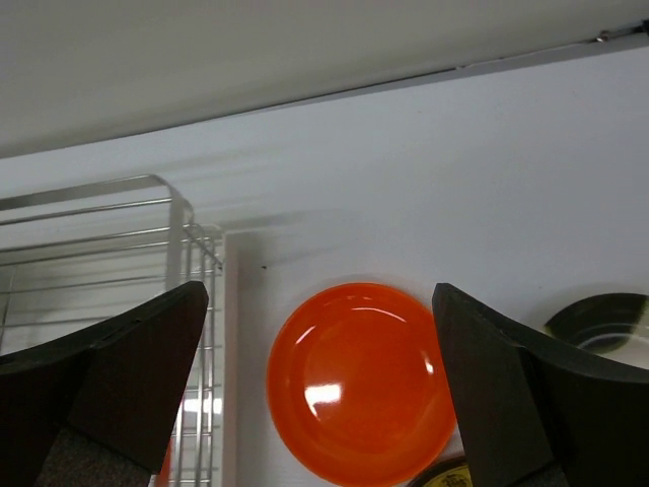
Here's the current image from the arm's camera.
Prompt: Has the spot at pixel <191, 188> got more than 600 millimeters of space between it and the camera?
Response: no

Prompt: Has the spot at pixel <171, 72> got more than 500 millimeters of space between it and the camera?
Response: no

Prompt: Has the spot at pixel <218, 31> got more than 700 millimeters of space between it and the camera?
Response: no

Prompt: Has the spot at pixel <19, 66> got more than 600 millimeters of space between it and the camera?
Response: no

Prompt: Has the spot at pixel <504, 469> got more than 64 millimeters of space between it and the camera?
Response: yes

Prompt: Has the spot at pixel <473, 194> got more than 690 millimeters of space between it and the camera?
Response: no

